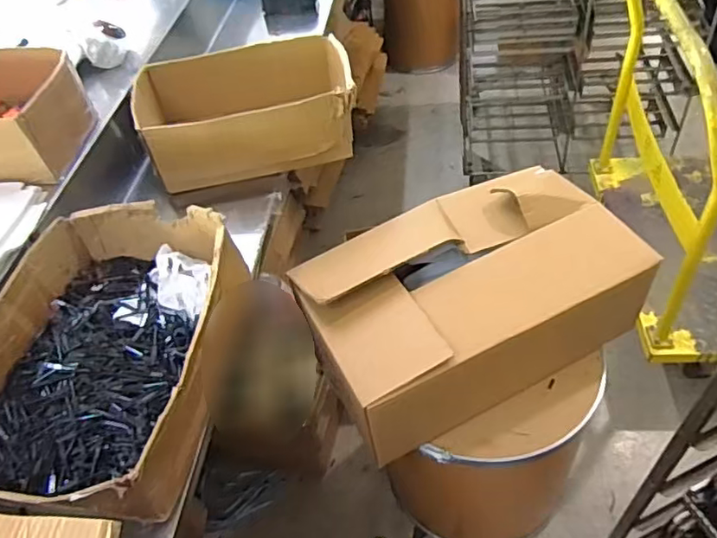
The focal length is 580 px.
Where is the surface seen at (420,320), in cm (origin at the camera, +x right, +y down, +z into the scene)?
(10.4, 8.6, 96.1)

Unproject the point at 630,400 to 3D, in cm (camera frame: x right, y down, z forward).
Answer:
(74.9, 36.1, 157.8)

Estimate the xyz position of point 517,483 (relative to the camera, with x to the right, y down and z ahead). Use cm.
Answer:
(37.7, 50.9, 136.0)

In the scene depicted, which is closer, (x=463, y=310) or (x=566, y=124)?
(x=463, y=310)

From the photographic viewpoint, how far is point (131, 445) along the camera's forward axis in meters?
0.74

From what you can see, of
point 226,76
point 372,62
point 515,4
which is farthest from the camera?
point 372,62

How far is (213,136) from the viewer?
3.504ft

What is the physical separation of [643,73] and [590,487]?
1491 millimetres

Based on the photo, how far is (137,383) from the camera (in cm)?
78.5

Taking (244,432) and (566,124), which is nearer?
(244,432)

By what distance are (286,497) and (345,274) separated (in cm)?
75.7

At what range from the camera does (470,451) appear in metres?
1.01

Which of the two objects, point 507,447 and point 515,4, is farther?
point 515,4

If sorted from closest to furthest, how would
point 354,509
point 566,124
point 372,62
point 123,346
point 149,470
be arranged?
point 149,470, point 123,346, point 354,509, point 566,124, point 372,62

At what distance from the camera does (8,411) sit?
0.76 metres

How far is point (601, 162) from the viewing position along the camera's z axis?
1.85 metres

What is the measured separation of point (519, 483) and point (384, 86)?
1.82 metres

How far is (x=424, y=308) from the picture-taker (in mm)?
973

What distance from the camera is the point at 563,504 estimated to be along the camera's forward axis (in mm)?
1347

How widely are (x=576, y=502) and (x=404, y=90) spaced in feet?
6.24

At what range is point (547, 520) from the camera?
1344 mm

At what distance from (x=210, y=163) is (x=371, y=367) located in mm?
502

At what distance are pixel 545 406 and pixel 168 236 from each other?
725mm
